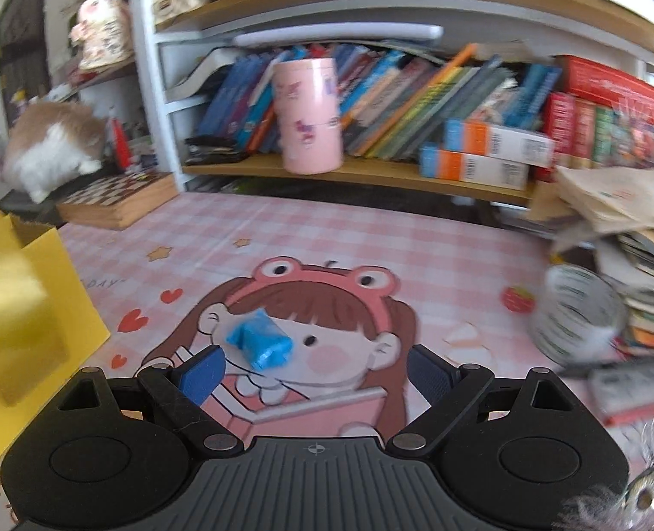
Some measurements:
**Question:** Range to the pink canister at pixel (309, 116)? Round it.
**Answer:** 39 centimeters.

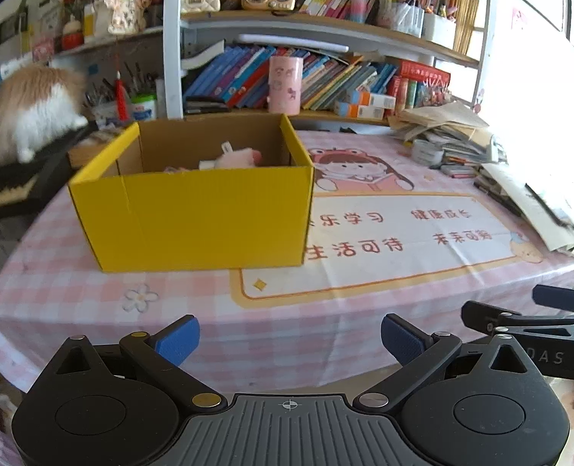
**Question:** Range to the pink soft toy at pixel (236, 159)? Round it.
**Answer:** 36 centimeters.

